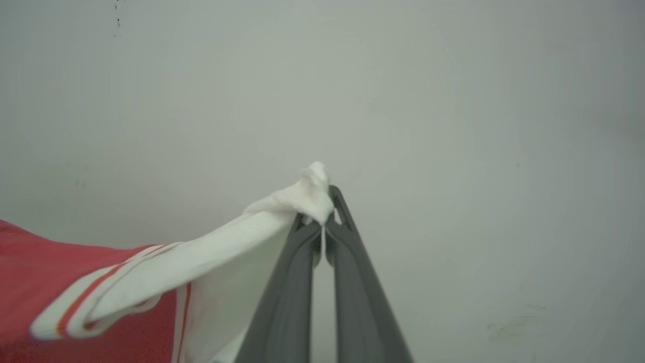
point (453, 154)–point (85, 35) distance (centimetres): 51.2
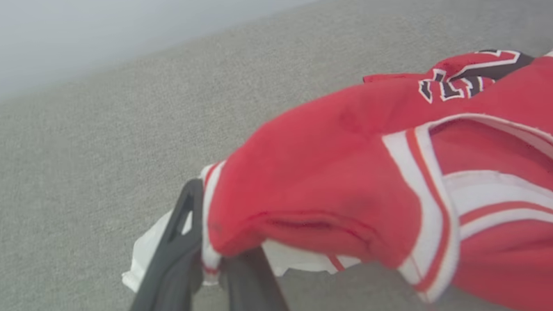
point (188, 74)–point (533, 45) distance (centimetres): 32.2
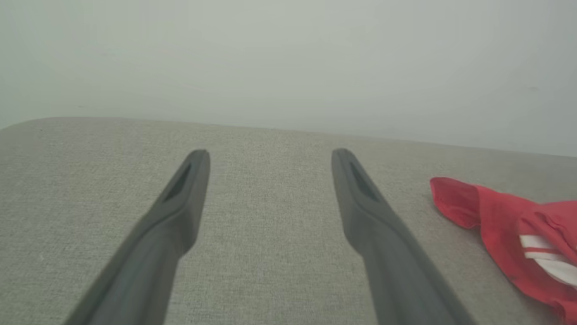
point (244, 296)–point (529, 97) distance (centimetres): 70.9
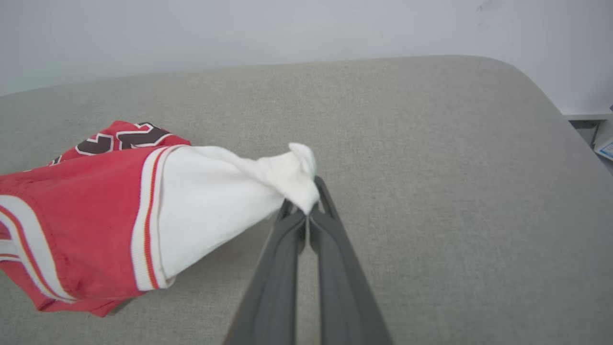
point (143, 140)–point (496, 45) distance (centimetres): 68.1
